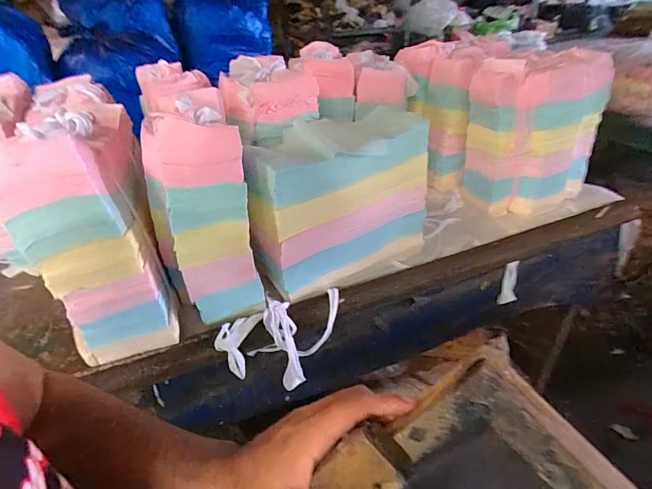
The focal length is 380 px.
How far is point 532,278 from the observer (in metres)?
1.003

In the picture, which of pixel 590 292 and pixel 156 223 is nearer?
pixel 156 223

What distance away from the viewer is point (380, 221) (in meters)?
0.714

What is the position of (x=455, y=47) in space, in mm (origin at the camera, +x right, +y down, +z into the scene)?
(365, -559, 1083)

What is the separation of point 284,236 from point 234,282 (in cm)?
11.2

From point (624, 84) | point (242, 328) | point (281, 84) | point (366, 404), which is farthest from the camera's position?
point (624, 84)

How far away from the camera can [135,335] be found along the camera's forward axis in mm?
585

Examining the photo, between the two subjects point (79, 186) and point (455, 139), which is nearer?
point (79, 186)

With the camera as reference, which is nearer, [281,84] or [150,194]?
[150,194]

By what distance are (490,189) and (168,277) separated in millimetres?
772

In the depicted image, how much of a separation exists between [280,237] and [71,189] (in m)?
0.282

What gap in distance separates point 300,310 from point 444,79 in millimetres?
750

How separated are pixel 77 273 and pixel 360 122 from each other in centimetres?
53.2

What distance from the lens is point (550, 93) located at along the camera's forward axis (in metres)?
0.859

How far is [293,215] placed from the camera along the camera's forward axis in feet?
1.947

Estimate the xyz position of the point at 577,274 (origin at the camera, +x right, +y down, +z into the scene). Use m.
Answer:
(0.710, 0.085, 1.079)

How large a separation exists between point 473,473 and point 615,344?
7.358 feet

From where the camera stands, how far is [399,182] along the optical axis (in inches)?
27.24

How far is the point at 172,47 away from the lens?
202.7 cm

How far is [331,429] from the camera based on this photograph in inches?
10.86

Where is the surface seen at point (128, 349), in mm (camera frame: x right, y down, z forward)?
(-309, 164, 597)

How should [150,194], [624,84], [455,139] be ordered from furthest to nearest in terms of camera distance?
[624,84] > [455,139] > [150,194]

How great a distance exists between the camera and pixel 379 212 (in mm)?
699
